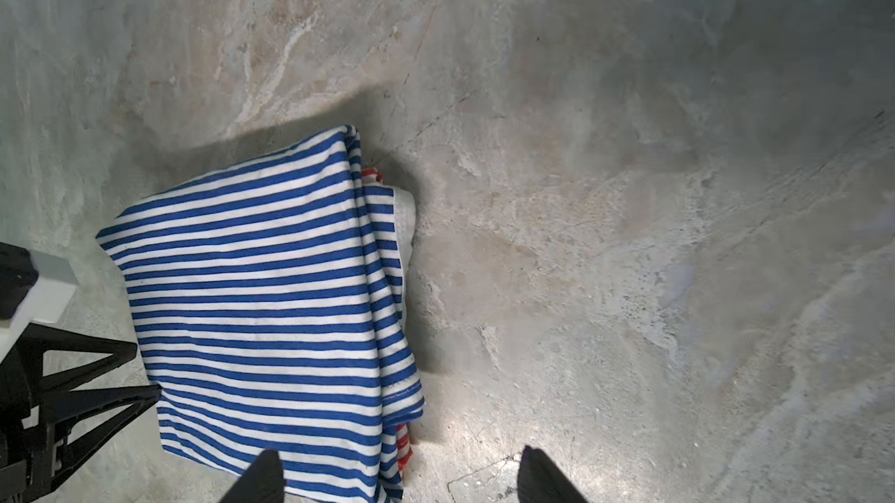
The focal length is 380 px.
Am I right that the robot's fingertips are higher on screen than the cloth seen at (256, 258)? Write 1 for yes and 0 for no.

0.

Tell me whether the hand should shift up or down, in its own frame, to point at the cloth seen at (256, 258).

Move down.

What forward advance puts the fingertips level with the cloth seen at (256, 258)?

150 mm ahead.

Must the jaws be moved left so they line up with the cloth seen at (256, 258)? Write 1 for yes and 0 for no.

1

